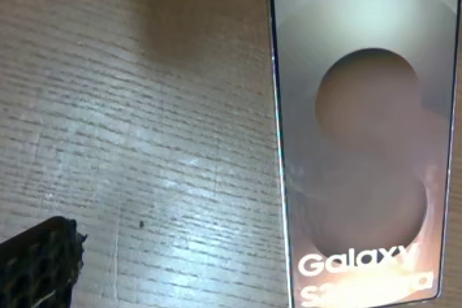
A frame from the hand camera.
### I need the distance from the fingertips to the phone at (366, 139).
94 millimetres.

